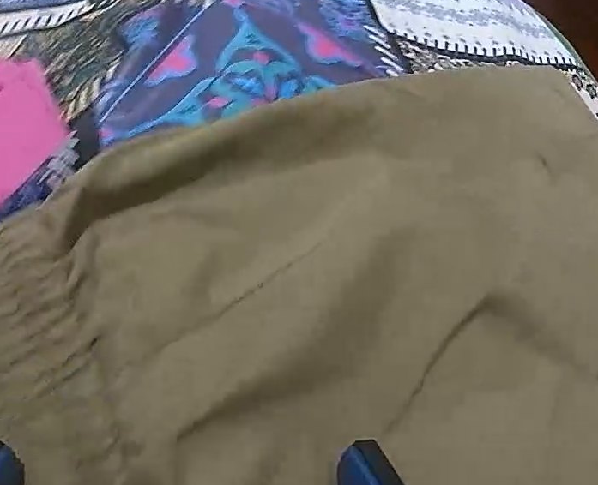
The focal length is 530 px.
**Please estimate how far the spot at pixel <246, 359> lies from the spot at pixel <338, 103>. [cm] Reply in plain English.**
Approximately 14.2 cm.

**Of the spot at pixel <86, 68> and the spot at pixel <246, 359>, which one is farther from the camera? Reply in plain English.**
The spot at pixel <86, 68> lies farther out.

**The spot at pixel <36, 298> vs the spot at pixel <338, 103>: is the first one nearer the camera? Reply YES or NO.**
YES

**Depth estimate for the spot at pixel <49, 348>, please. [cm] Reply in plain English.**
That's 11.7 cm.

